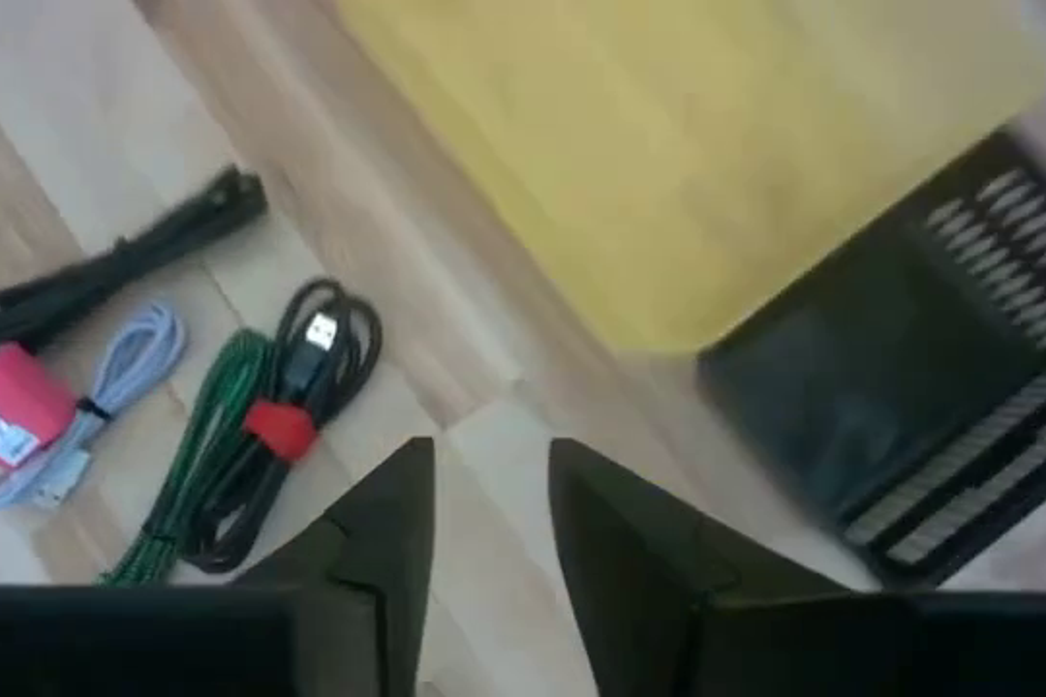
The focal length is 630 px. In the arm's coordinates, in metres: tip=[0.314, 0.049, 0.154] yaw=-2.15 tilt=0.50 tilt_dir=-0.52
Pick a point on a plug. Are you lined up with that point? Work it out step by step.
Plug: pixel (8, 407)
Where the gripper would land: (470, 448)
Gap right in the picture ≈ -0.185 m
Gap up in the picture ≈ 0.015 m
Picture right, in the arm's axes = (cos(yaw), sin(yaw)) = (cos(-2.15), sin(-2.15)) = (-0.547, -0.837)
Picture up, in the arm's axes = (-sin(yaw), cos(yaw)) = (0.837, -0.547)
Move = gap right × picture right + gap up × picture up = -0.185 × (-0.547, -0.837) + 0.015 × (0.837, -0.547) = (0.114, 0.147) m
New position = tip + move = (0.314, 0.049) + (0.114, 0.147) = (0.428, 0.196) m
Length of the move = √(0.114² + 0.147²) = 0.186 m
Lined up (within 0.02 m)? 0.186 ≥ 0.02, so no
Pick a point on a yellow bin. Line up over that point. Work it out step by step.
Yellow bin: pixel (684, 136)
Where the gripper would land: (470, 448)
Gap right in the picture ≈ 0.102 m
Gap up in the picture ≈ 0.147 m
Picture right, in the arm's axes = (cos(yaw), sin(yaw)) = (cos(-2.15), sin(-2.15)) = (-0.547, -0.837)
Picture up, in the arm's axes = (-sin(yaw), cos(yaw)) = (0.837, -0.547)
Move = gap right × picture right + gap up × picture up = 0.102 × (-0.547, -0.837) + 0.147 × (0.837, -0.547) = (0.067, -0.166) m
New position = tip + move = (0.314, 0.049) + (0.067, -0.166) = (0.381, -0.117) m
Length of the move = √(0.067² + (-0.166)²) = 0.179 m
Lined up before moving (within 0.02 m)? 0.179 ≥ 0.02, so no
